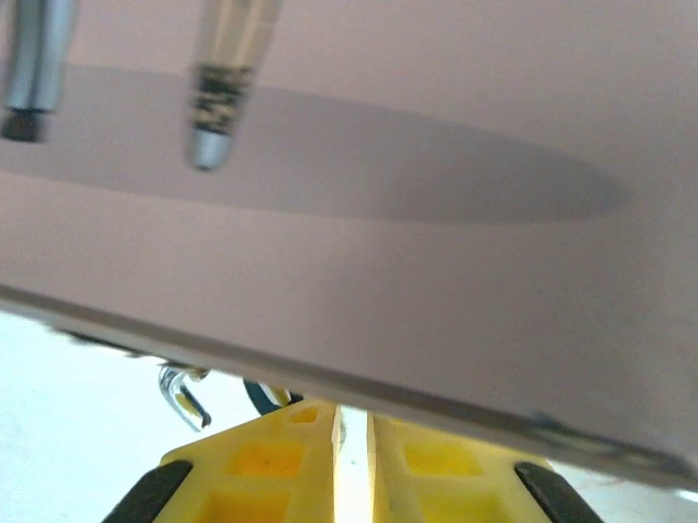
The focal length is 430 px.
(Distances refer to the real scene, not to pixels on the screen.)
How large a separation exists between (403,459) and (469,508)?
0.011 meters

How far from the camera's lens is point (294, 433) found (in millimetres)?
73

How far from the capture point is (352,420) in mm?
122

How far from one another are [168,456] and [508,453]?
52 mm

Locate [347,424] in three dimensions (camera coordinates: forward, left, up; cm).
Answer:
(12.1, 0.0, -4.6)

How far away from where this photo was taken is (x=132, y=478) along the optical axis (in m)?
0.136

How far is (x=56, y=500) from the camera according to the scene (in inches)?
5.57

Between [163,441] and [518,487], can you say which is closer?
[518,487]

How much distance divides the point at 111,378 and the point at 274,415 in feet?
0.291

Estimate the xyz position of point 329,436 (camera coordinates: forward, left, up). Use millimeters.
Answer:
(72, 3, -29)

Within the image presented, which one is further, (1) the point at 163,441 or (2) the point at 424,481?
(1) the point at 163,441

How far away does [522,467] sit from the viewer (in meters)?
0.062

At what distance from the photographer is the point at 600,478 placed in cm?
10.7

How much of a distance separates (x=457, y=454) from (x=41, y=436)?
145 mm

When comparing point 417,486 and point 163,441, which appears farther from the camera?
point 163,441

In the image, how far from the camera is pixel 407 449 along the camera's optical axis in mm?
69

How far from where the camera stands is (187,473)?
0.061 m

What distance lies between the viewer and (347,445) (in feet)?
0.399

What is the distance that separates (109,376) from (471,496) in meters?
0.126

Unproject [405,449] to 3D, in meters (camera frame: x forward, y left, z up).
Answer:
(0.069, -0.009, -0.030)
